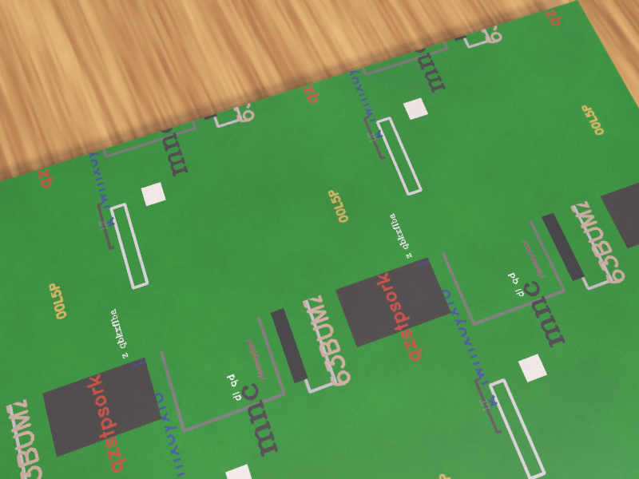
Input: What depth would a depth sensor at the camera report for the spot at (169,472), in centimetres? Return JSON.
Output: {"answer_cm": 17.3}
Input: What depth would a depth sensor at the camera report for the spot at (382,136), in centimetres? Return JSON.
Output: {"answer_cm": 20.3}
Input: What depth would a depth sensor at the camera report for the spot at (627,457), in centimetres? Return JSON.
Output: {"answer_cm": 17.5}
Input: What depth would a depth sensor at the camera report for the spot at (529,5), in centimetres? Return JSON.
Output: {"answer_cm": 23.5}
